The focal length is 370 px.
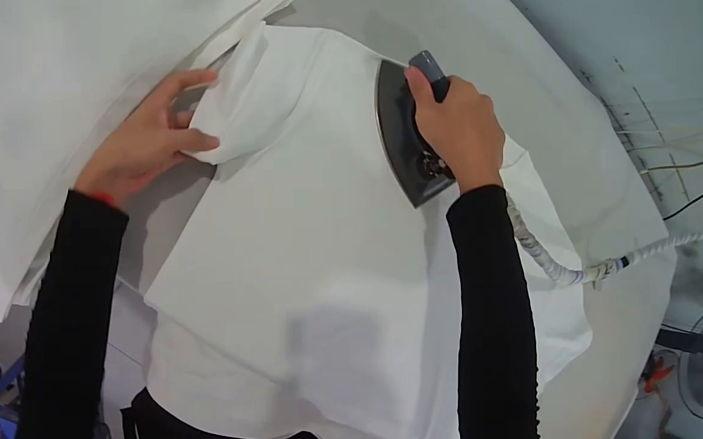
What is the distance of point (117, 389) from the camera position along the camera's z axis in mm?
1104

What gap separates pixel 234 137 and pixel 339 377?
33.8 centimetres

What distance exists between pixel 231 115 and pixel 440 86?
241 millimetres

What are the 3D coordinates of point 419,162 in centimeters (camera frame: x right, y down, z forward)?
(8.8, -7.3, 47.0)

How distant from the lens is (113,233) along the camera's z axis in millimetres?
316

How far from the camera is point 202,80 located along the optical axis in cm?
37.9

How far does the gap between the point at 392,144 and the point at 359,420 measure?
1.295 feet

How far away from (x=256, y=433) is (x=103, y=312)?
290 millimetres

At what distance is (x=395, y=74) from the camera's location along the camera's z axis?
0.481 metres

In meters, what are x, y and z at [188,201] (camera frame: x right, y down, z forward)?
(-0.191, -0.021, 0.408)

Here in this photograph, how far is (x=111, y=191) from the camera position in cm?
30.4

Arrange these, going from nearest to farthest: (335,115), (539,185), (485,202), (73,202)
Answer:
(73,202), (485,202), (335,115), (539,185)

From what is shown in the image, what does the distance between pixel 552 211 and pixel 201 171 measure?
57.1 cm

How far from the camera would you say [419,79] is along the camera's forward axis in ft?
1.321

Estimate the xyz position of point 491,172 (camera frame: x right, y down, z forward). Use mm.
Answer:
(147, -48, 366)

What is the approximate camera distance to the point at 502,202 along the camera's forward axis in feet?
1.212

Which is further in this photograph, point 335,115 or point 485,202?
point 335,115

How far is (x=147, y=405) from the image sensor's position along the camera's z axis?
17.56 inches

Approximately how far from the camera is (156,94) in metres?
0.334

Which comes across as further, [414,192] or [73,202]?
[414,192]

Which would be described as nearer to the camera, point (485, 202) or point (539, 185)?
point (485, 202)

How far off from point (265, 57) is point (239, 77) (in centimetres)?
5.3

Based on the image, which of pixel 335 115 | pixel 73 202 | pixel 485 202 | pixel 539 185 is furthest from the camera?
pixel 539 185
